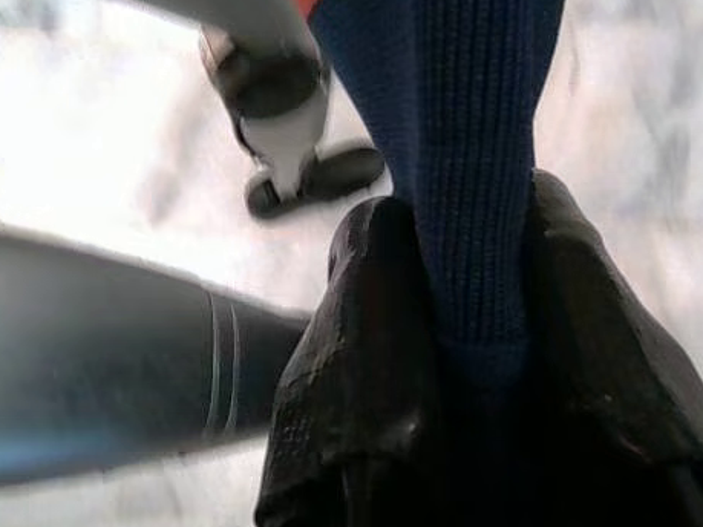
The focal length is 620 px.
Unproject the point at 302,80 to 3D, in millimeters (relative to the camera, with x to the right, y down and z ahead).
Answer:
(-34, -131, 448)

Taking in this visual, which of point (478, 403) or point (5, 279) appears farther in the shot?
point (5, 279)

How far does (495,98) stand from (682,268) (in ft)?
2.54

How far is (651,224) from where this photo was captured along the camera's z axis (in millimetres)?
738

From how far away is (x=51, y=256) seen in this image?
230 millimetres

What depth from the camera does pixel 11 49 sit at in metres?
0.93

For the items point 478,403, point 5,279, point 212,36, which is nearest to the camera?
point 478,403

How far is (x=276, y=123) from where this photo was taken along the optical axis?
1.546ft

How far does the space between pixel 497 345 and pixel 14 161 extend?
0.98m

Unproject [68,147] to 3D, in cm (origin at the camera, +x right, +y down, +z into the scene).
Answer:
(-38.7, -15.8, 87.8)

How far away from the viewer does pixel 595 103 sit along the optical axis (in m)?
0.77

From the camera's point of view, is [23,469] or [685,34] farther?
[685,34]

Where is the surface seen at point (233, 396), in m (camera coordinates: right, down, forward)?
(-0.049, 0.056, 0.264)

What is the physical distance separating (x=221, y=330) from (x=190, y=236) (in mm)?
576

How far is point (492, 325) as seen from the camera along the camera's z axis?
0.06m

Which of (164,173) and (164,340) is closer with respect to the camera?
(164,340)

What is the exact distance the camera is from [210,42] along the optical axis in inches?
16.60

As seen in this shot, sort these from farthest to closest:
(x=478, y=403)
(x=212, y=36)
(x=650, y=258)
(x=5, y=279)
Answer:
(x=650, y=258) → (x=212, y=36) → (x=5, y=279) → (x=478, y=403)

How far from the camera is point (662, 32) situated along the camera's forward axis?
0.78 m

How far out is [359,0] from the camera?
67 millimetres

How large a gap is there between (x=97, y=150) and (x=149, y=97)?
102 millimetres

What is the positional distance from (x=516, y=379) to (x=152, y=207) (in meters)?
0.83
